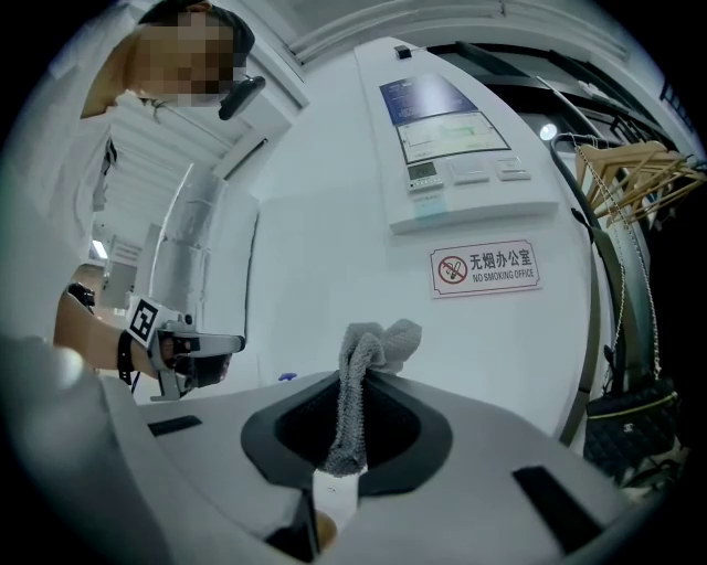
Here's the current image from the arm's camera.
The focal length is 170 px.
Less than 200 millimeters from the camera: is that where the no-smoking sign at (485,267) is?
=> No.
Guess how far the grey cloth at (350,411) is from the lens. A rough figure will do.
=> 9 centimeters.
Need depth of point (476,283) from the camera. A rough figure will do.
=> 32 centimeters.
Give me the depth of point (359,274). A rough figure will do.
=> 45 centimeters.
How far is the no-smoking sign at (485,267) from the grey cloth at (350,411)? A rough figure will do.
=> 39 centimeters.
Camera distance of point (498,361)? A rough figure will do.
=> 27 centimeters.
